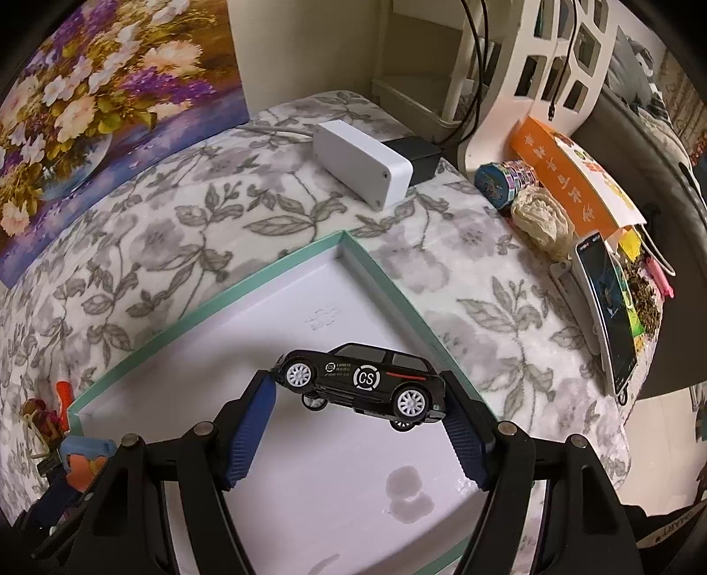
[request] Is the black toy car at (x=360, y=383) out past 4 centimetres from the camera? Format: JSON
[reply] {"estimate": true}
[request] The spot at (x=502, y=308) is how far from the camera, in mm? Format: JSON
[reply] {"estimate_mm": 207}
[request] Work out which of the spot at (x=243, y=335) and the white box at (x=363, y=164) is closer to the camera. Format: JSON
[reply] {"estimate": "spot at (x=243, y=335)"}
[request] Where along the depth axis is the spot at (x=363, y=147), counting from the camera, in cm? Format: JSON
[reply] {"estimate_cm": 21.1}
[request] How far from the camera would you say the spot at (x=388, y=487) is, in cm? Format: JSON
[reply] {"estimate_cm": 14.7}
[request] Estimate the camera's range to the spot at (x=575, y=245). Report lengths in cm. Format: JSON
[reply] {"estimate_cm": 18.1}
